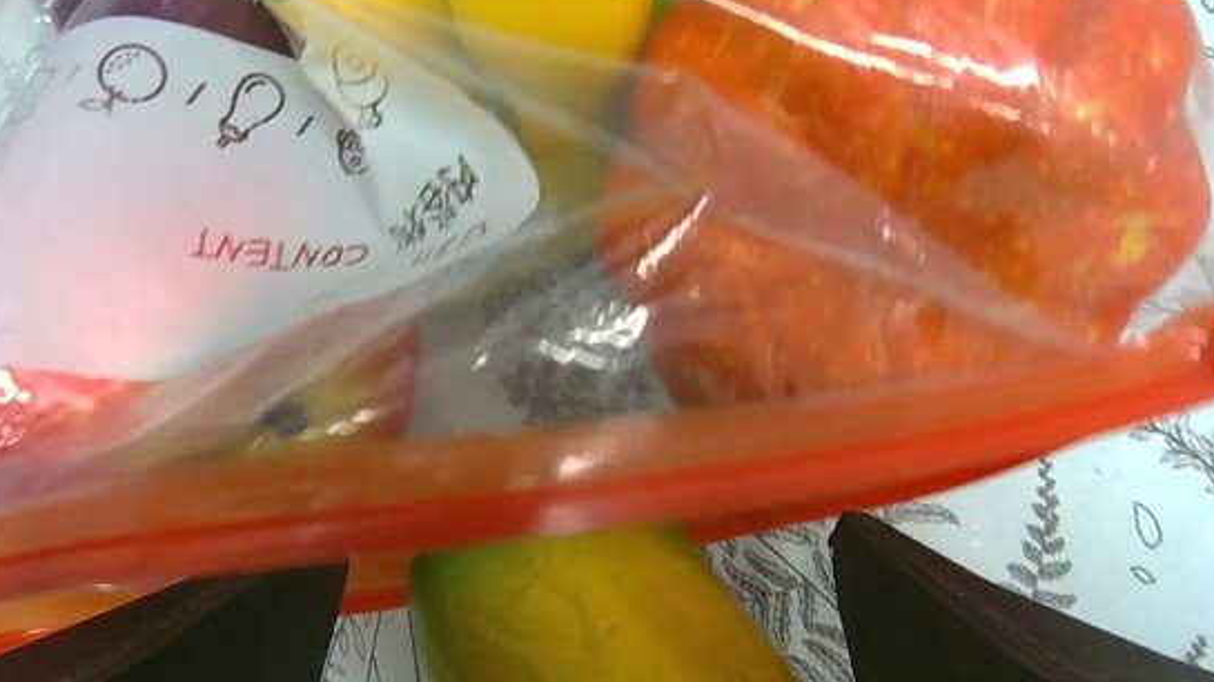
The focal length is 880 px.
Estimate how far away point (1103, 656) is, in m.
0.09
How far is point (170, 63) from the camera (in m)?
0.12
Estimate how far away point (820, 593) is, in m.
0.17
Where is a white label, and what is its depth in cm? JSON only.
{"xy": [174, 201], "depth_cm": 12.2}
